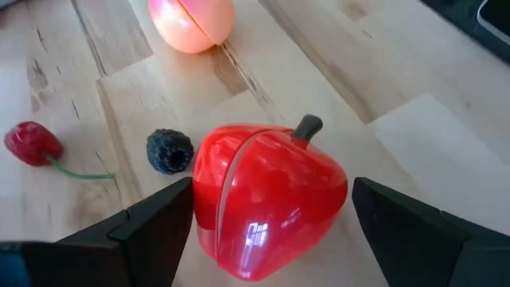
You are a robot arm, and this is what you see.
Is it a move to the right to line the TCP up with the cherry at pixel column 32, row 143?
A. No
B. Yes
A.
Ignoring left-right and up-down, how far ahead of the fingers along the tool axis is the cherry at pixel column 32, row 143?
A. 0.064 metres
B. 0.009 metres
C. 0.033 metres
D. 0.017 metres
C.
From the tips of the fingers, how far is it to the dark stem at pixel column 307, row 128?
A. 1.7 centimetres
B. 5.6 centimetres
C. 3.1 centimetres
C.
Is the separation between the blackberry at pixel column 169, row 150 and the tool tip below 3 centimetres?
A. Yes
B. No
B.
